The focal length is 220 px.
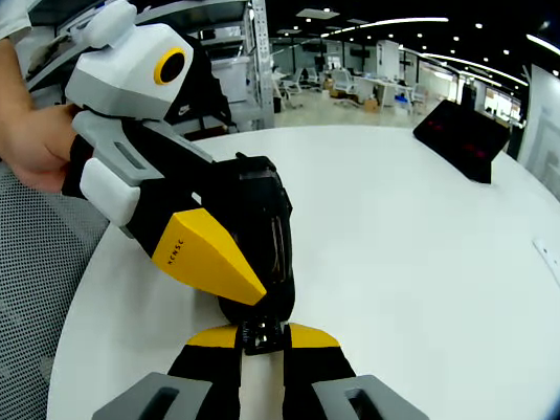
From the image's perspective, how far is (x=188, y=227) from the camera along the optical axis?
3.06 inches

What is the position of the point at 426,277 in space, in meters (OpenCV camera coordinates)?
(0.120, 0.053, 0.146)

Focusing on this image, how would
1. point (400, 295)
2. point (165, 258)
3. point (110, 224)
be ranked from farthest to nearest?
1. point (110, 224)
2. point (400, 295)
3. point (165, 258)

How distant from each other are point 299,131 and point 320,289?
37.3cm

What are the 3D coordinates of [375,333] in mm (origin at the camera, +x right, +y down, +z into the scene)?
(63, 79, 118)

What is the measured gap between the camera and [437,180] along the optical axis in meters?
0.27

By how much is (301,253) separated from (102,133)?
16.3 centimetres

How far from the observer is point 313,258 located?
17.5 centimetres

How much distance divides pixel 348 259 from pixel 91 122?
7.65 inches

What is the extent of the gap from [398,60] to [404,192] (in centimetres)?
599.4

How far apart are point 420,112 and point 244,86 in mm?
3883

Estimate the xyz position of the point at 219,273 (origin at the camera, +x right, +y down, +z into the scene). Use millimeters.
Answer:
(-24, 26, 85)

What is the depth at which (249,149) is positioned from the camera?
1.262ft

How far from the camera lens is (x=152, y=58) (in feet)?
0.26

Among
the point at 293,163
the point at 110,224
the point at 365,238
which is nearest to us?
the point at 365,238

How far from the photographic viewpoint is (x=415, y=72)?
3.95 m

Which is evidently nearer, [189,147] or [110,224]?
[189,147]

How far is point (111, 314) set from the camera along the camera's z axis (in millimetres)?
124

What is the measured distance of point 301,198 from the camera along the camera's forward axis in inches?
9.85

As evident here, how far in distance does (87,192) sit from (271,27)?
6208 millimetres

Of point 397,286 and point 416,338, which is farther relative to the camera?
point 397,286

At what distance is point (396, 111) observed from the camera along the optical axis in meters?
3.34

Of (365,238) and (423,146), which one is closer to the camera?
(365,238)
